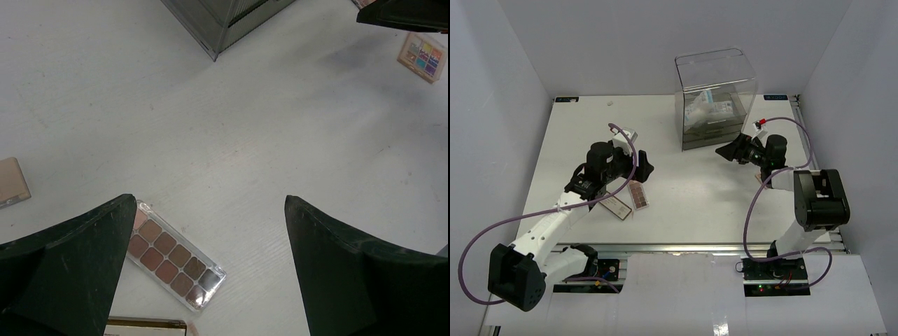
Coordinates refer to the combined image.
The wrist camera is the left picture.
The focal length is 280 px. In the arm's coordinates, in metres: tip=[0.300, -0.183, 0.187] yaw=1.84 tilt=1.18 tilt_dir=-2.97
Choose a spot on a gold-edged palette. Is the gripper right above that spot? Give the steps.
Gold-edged palette: at (147, 324)
Where the gripper would land: (181, 227)
Gap right in the image ~ -0.031 m
Gap up in the image ~ -0.097 m
Image right, in the arm's axes = (cos(yaw), sin(yaw)) = (cos(1.84), sin(1.84)) = (-0.266, 0.964)
Image up, in the arm's axes = (-sin(yaw), cos(yaw)) = (-0.964, -0.266)
Move = gap right * image right + gap up * image up = -0.031 * (-0.266, 0.964) + (-0.097) * (-0.964, -0.266) = (0.102, -0.004) m
New position = tip + move = (0.300, -0.183) + (0.102, -0.004) = (0.402, -0.187) m
Distance to move = sqrt(0.102**2 + (-0.004)**2) = 0.102 m
Lined up (within 0.02 m)? 0.102 >= 0.02, so no
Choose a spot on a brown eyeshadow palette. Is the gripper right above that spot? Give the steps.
Brown eyeshadow palette: at (171, 256)
Where the gripper would land: (181, 227)
Gap right in the image ~ -0.009 m
Gap up in the image ~ -0.031 m
Image right, in the arm's axes = (cos(yaw), sin(yaw)) = (cos(1.84), sin(1.84)) = (-0.266, 0.964)
Image up, in the arm's axes = (-sin(yaw), cos(yaw)) = (-0.964, -0.266)
Move = gap right * image right + gap up * image up = -0.009 * (-0.266, 0.964) + (-0.031) * (-0.964, -0.266) = (0.032, 0.000) m
New position = tip + move = (0.300, -0.183) + (0.032, 0.000) = (0.332, -0.183) m
Distance to move = sqrt(0.032**2 + 0.000**2) = 0.032 m
Lined up (within 0.02 m)? 0.032 >= 0.02, so no
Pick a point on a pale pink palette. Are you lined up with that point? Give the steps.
Pale pink palette: at (11, 181)
Where the gripper would land: (181, 227)
Gap right in the image ~ -0.174 m
Gap up in the image ~ 0.041 m
Image right, in the arm's axes = (cos(yaw), sin(yaw)) = (cos(1.84), sin(1.84)) = (-0.266, 0.964)
Image up, in the arm's axes = (-sin(yaw), cos(yaw)) = (-0.964, -0.266)
Move = gap right * image right + gap up * image up = -0.174 * (-0.266, 0.964) + 0.041 * (-0.964, -0.266) = (0.007, -0.179) m
New position = tip + move = (0.300, -0.183) + (0.007, -0.179) = (0.307, -0.362) m
Distance to move = sqrt(0.007**2 + (-0.179)**2) = 0.179 m
Lined up (within 0.02 m)? 0.179 >= 0.02, so no
